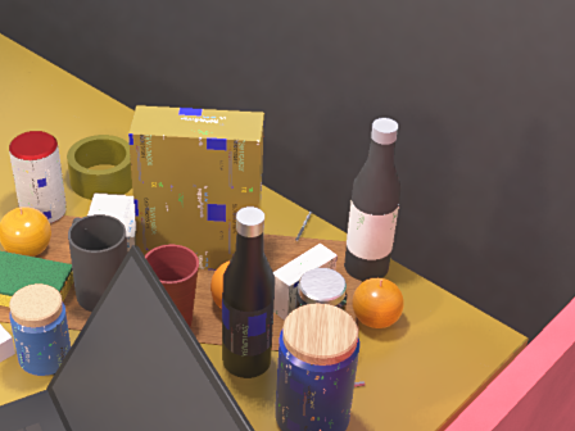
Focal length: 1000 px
Query: I want to know how far the can at (x=39, y=173) is from the camera. (in metres) Return JSON.
Result: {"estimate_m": 1.33}
Query: From this vantage point, how far off is the jar at (x=39, y=329) (metres)? Return JSON.
Result: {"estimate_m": 1.13}
Query: distance camera the point at (x=98, y=184)
(in metres) Return JSON.
Result: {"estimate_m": 1.42}
Query: Please determine whether the box at (x=194, y=177) is closer to the camera than the point at (x=431, y=278). Return JSON.
Result: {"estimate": true}
